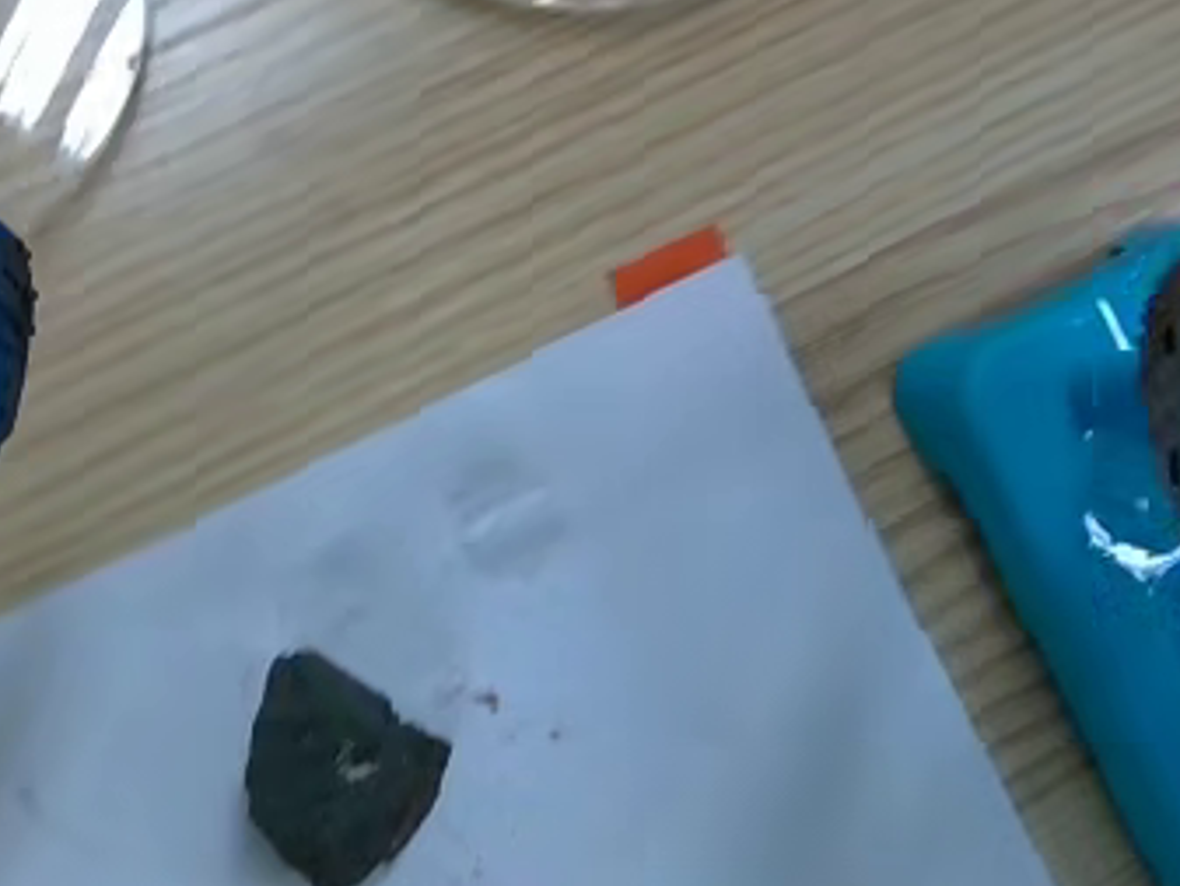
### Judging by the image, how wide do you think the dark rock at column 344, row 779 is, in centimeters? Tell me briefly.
Probably around 2.4 cm.

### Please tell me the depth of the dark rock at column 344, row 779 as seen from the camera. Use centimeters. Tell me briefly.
16.6 cm from the camera.

